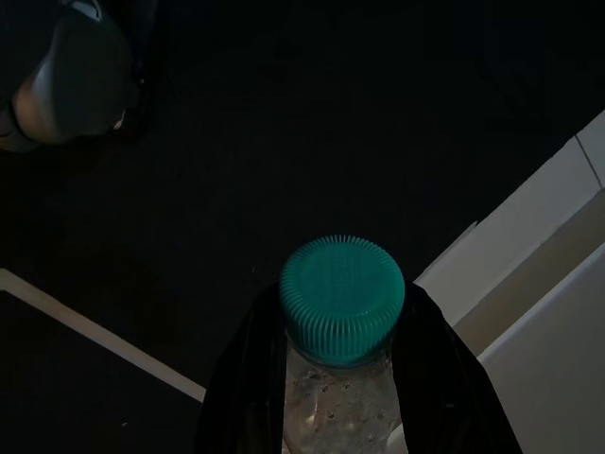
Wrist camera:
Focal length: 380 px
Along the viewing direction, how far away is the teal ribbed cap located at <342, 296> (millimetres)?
It's 82 mm away.
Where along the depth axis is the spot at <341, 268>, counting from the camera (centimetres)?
About 8.6 cm.
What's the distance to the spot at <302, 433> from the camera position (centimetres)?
Roughly 11.1 cm.
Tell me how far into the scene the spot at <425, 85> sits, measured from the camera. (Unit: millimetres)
Depth: 560 mm.
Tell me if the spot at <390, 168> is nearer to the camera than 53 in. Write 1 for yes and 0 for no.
1
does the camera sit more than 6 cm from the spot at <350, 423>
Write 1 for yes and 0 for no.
1
